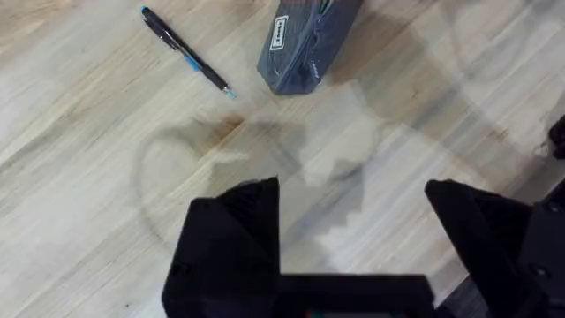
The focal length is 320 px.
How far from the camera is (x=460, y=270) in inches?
17.39

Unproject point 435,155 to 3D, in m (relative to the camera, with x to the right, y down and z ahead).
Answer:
(0.210, -0.009, 0.434)

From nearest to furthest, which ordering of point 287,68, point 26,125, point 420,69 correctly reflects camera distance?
1. point 287,68
2. point 26,125
3. point 420,69

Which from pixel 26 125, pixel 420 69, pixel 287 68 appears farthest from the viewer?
pixel 420 69

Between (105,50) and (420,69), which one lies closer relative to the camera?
(105,50)

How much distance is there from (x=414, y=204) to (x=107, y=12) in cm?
44.7

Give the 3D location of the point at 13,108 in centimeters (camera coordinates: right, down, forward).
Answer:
(-29.7, -6.0, 35.8)

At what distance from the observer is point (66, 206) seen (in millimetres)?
367

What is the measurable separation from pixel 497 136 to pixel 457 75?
103mm

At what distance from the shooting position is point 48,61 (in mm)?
363

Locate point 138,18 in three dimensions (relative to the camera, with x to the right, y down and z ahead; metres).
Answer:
(-0.166, -0.169, 0.376)

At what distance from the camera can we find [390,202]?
1.395ft

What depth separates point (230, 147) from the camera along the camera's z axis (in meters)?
0.394

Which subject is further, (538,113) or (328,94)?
(538,113)

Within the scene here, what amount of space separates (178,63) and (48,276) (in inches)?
11.27

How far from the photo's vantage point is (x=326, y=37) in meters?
0.327

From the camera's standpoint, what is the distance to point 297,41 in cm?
32.6

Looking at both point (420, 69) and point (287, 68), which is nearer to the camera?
point (287, 68)

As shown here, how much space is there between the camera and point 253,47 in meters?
0.397

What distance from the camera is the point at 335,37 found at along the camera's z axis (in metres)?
0.347

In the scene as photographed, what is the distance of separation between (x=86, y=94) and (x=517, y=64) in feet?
1.851

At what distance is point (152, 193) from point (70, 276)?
13.0 cm

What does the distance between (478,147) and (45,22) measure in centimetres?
56.2
